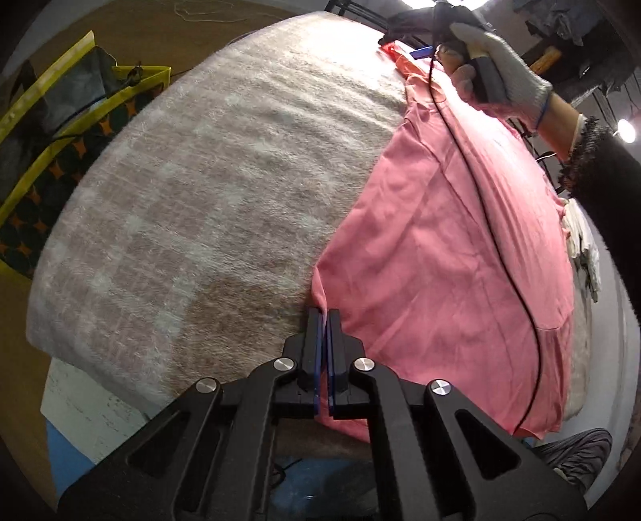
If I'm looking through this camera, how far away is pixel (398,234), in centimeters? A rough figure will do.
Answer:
15 centimeters
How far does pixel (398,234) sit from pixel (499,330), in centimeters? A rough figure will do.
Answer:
12 centimeters
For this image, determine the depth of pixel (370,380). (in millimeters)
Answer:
72 millimeters
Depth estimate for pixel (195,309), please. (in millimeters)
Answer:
106 millimeters
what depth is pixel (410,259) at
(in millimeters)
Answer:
149 millimeters
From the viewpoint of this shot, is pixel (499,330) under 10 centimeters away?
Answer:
no
